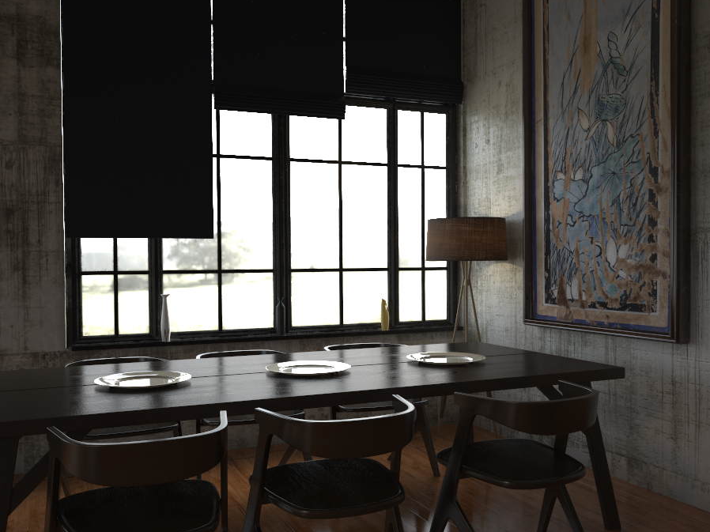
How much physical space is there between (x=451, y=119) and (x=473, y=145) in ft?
1.25

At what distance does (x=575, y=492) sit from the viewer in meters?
5.05

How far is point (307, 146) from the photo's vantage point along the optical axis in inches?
261

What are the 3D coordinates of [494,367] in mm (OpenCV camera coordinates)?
(879, 639, 4428)

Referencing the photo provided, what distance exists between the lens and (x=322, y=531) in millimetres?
4313

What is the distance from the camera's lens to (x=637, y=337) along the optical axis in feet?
16.5

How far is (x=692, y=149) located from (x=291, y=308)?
3586 millimetres

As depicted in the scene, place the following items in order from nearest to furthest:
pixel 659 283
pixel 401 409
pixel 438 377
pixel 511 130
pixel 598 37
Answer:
pixel 401 409, pixel 438 377, pixel 659 283, pixel 598 37, pixel 511 130

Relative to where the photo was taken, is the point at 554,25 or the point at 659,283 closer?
the point at 659,283

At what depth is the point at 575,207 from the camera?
18.7ft

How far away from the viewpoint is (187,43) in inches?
240

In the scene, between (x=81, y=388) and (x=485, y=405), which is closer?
(x=485, y=405)

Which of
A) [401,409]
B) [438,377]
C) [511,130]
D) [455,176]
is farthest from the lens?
[455,176]

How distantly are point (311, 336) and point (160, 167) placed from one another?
203 cm

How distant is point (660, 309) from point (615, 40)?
203cm

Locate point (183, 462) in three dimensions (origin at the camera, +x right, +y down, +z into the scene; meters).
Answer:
(-0.68, 0.77, 2.73)

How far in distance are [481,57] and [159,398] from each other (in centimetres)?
497

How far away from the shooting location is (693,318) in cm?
476

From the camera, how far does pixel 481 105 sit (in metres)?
6.99

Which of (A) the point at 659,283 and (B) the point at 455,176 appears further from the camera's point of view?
(B) the point at 455,176

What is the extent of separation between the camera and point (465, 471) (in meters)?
3.64

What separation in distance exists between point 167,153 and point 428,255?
2479 mm

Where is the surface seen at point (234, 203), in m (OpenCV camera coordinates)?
(-1.09, -0.57, 6.34)
